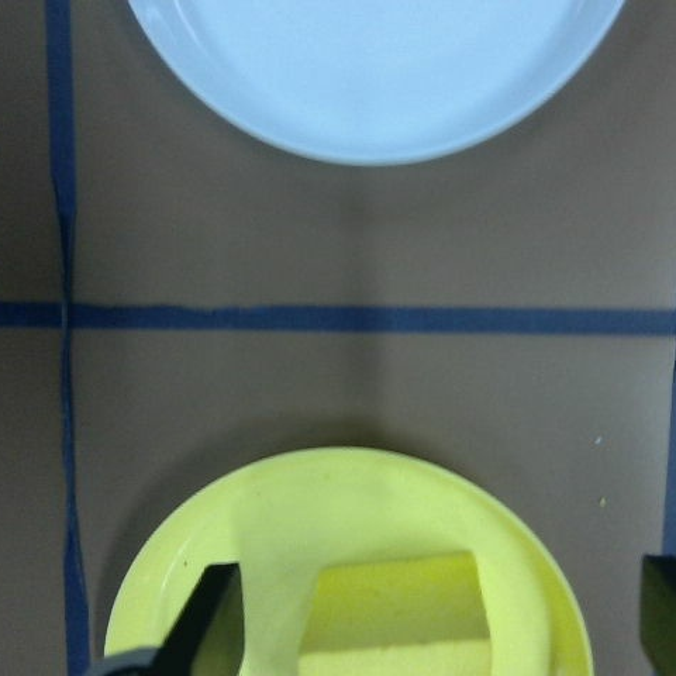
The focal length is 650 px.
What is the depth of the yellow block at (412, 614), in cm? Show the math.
Physical span ≈ 6.4 cm
Opposite edges: (310, 614), (485, 614)
Span in the image = 485 − 310 = 175 px
Depth = focal length × physical span / span in the image = 650 × 6.4 / 175 = 23.8 cm
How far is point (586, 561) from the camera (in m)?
0.273
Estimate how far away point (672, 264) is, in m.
0.257
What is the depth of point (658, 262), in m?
0.257
